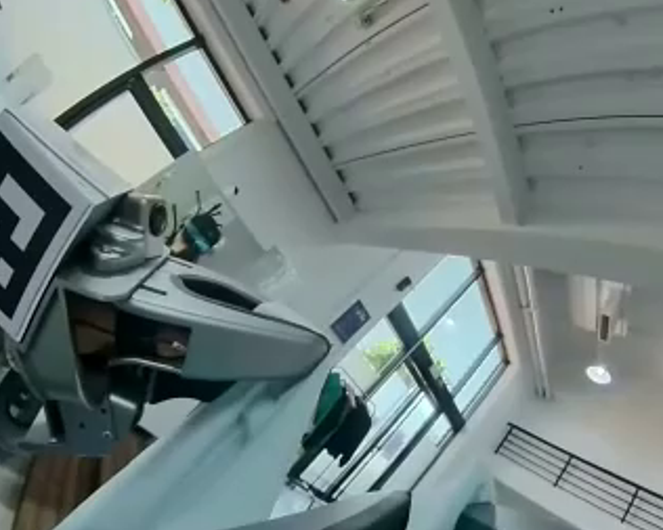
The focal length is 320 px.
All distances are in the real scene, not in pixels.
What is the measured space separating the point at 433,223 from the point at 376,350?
2.368 meters

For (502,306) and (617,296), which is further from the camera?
(502,306)

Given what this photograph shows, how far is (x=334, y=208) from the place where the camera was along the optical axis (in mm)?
3084

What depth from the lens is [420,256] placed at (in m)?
3.756

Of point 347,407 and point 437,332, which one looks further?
point 437,332

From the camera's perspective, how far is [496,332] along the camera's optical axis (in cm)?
526.9

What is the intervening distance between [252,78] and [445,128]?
1.770 metres

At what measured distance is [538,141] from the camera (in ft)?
4.464

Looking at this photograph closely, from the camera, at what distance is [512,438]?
16.937 ft

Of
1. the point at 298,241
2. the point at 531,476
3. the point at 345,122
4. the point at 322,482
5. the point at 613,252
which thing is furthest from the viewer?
the point at 531,476

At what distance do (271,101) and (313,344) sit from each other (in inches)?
115.74

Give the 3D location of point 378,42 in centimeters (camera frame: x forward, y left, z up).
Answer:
(175.9, -21.3, 132.9)

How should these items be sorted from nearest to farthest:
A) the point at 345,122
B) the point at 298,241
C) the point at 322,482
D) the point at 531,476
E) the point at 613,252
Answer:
1. the point at 613,252
2. the point at 345,122
3. the point at 298,241
4. the point at 322,482
5. the point at 531,476

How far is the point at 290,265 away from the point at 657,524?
22.252ft

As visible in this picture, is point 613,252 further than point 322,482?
No

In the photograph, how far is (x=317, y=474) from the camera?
145.96 inches

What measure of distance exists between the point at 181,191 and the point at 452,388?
482.7 cm

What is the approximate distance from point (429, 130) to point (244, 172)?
1577 millimetres

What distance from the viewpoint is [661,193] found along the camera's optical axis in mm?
938

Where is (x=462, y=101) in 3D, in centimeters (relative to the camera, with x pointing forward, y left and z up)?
(157.9, -65.7, 91.6)

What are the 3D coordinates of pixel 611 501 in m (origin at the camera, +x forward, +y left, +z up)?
(3.003, -4.594, -3.921)

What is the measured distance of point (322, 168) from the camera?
2.968m

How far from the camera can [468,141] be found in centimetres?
170.7
